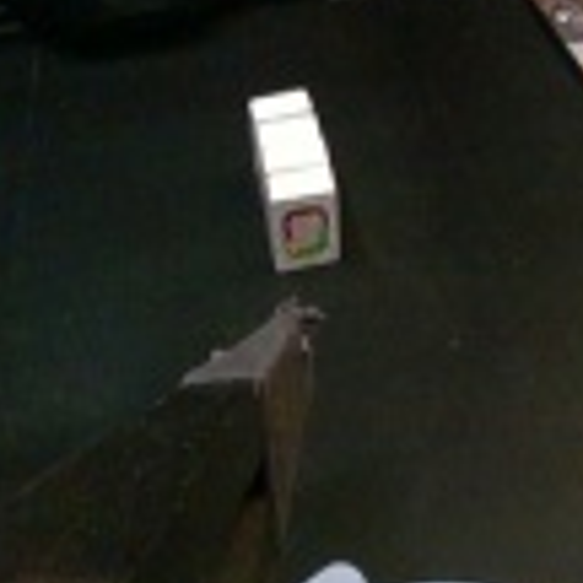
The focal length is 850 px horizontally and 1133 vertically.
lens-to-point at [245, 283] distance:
518 millimeters.
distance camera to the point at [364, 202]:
558 millimeters.
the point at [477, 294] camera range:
493 millimeters.
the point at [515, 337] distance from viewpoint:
467 millimeters.
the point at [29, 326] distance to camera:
509 millimeters.
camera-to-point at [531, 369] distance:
450 millimeters.
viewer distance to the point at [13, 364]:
490 millimeters.
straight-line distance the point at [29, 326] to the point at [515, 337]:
272 millimeters.
